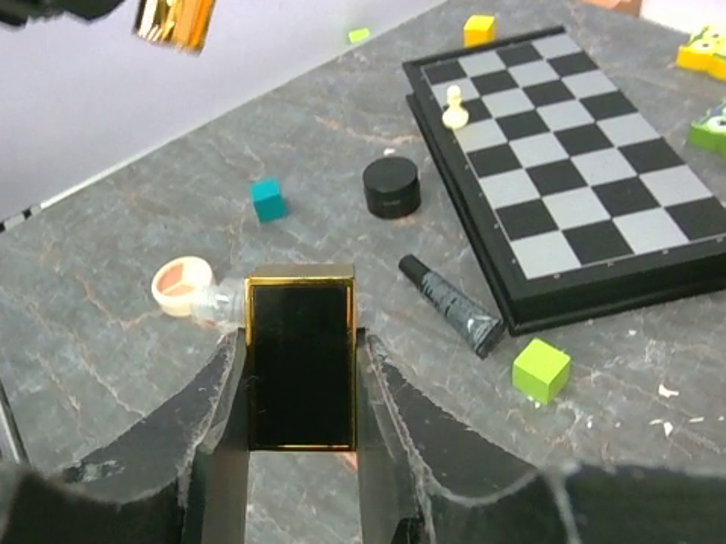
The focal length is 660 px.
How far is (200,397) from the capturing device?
10.1 centimetres

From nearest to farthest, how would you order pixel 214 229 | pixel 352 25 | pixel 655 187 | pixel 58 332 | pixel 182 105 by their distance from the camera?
pixel 655 187
pixel 58 332
pixel 214 229
pixel 182 105
pixel 352 25

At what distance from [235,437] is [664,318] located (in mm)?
409

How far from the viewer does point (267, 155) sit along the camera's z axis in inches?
24.90

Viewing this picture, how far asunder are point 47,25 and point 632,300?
1.902ft

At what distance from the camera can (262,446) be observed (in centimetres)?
13.6

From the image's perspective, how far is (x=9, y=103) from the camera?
0.64 meters

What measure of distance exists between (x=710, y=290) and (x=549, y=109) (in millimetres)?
193

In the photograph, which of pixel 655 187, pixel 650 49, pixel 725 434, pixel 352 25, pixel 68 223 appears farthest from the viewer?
pixel 352 25

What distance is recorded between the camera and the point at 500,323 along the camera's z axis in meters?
0.44

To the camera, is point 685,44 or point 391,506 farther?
point 685,44

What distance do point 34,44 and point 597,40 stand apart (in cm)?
56.8

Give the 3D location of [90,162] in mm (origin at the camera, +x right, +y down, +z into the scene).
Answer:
(-311, -124, 723)

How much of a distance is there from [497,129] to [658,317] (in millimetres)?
196

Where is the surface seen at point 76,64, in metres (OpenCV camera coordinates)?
(-0.297, -0.215, 0.656)

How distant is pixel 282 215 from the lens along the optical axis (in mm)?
567

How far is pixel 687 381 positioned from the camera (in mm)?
410

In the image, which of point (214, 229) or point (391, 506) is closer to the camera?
point (391, 506)

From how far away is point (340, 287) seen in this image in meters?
0.13

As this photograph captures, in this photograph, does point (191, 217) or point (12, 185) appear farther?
point (12, 185)

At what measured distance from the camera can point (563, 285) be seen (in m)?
0.42

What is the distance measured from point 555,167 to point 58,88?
0.50 m

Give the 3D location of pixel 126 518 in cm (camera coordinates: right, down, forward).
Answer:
(-1.6, 1.6, 4.2)
